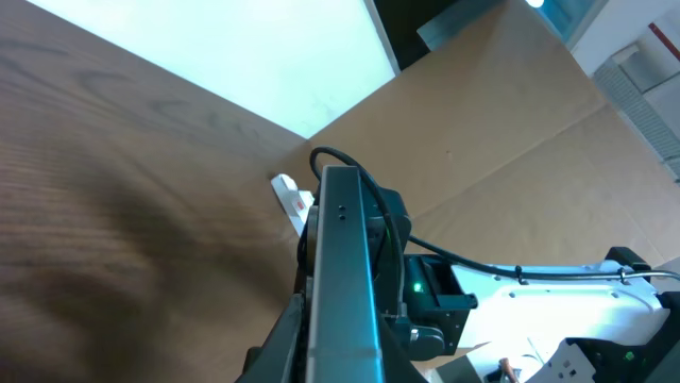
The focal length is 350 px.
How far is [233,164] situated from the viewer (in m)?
0.624

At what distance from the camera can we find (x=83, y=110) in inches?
15.16

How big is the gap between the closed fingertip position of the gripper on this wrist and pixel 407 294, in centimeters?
18.6

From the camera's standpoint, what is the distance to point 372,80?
3.345 feet

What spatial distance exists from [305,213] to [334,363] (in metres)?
0.630

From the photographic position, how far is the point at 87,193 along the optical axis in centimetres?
33.3

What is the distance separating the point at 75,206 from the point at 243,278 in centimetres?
22.0

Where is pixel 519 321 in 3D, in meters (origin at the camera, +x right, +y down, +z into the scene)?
(0.146, 0.107, 0.282)

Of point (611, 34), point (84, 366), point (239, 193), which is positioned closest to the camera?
point (84, 366)

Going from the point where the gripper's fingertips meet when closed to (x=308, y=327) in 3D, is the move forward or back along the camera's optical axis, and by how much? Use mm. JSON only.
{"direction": "back", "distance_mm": 20}

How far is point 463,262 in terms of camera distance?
30.5 cm

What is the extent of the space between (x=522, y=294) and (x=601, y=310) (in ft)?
0.231

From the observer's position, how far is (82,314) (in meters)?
0.270

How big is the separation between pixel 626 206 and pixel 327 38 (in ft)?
2.707

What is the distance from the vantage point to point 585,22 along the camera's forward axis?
1.716 m

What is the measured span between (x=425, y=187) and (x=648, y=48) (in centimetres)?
270.7

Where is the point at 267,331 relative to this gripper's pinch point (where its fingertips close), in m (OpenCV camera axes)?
(-0.098, 0.150, 0.359)

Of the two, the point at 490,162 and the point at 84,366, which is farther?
the point at 490,162

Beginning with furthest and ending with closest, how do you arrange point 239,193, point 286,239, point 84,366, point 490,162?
point 490,162 → point 286,239 → point 239,193 → point 84,366

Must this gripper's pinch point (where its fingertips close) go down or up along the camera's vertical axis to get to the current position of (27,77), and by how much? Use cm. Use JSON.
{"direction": "up", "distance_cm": 14.9}

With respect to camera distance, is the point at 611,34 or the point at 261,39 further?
the point at 611,34

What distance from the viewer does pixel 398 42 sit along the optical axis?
92.1 centimetres

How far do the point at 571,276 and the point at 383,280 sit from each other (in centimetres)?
17.6

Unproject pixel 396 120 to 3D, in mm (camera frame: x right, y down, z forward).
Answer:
(166, -215, 1048)

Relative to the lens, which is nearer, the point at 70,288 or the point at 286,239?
the point at 70,288

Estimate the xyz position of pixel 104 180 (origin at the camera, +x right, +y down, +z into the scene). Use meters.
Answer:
(-0.248, -0.012, 0.358)

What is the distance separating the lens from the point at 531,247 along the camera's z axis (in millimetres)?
896
